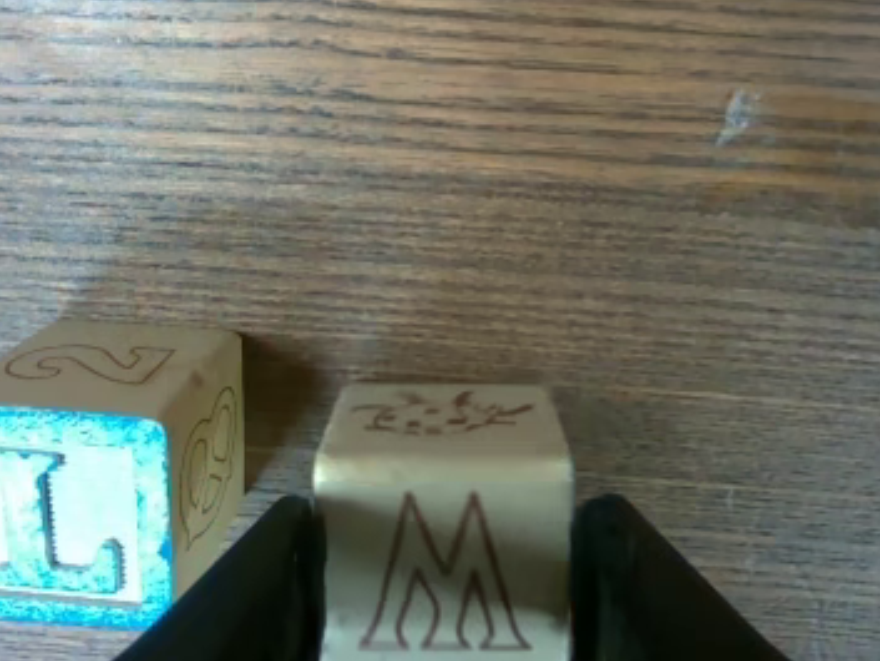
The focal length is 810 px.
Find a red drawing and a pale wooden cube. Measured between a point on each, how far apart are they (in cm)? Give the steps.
Red drawing: pixel (464, 579), depth ≈ 9.4 cm
Pale wooden cube: pixel (442, 472), depth ≈ 9.4 cm
Gap in the image plane ≈ 1.3 cm
Depth gap = 9.4 - 9.4 = 0.0 cm
Total distance = √(gap in the image plane² + depth gap²) = √(1.3² + 0.0²) = 1.3 cm
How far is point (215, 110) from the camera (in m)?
0.115
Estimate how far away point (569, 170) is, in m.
0.114
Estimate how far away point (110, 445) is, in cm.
9.5
